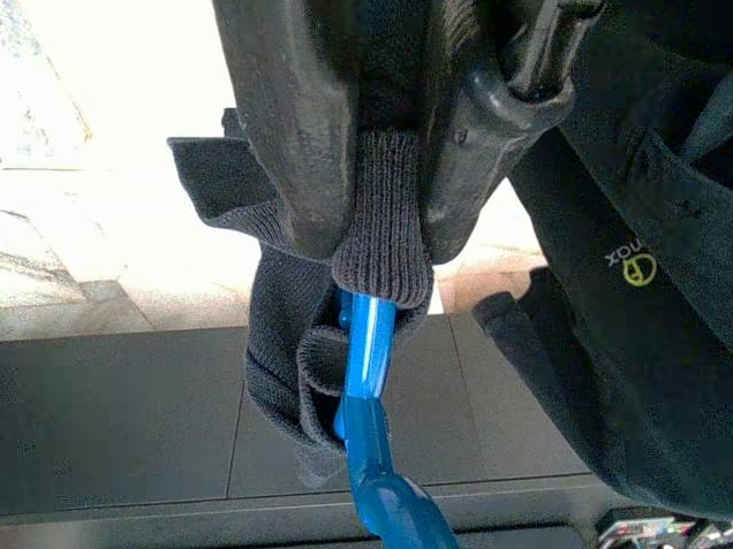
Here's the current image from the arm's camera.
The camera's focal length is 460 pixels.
Farther one, the spot at [257, 147] or the spot at [97, 32]?
Answer:
the spot at [97, 32]
Next: depth of the spot at [30, 280] minus depth of the spot at [405, 304].
Answer:
approximately 934 millimeters
Distance of the spot at [202, 516] relative to the spot at [97, 32]?
Answer:
approximately 717 millimeters
